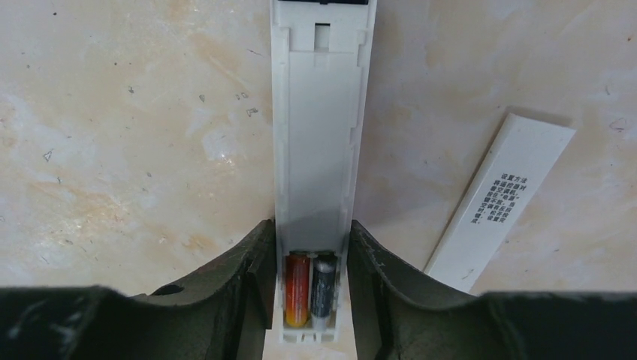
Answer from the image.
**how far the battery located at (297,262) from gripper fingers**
approx. 2.1 cm

